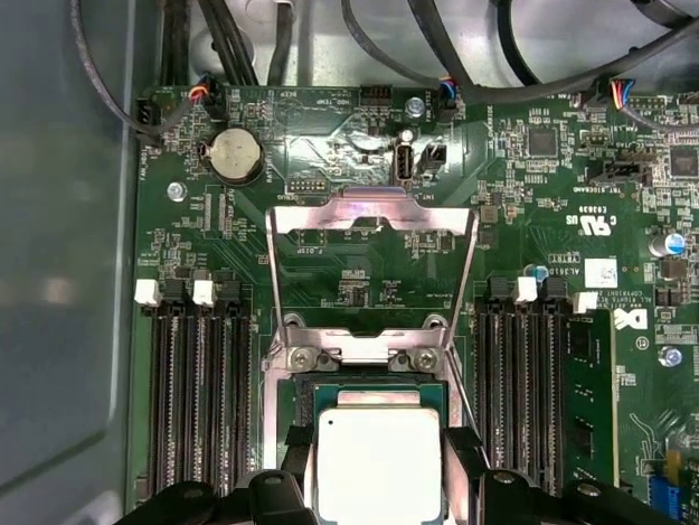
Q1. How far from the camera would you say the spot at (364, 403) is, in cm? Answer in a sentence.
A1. The spot at (364, 403) sits 15.1 cm from the camera.

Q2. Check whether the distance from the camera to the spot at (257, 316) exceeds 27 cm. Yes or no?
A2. no

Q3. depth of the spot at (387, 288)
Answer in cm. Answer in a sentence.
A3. The estimated depth of the spot at (387, 288) from the camera is 17.3 cm.

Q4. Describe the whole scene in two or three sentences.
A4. A green circuit board sits in a metal case, with black cables running across the top. A metal socket frame stands in the middle between two banks of memory slots. Black gripper fingers reach in from the bottom around a square silver-topped chip.

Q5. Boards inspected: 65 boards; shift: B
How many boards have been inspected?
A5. 65 boards

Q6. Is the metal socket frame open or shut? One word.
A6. Open

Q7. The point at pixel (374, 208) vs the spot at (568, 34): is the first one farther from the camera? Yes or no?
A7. no

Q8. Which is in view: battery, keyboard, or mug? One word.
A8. Battery

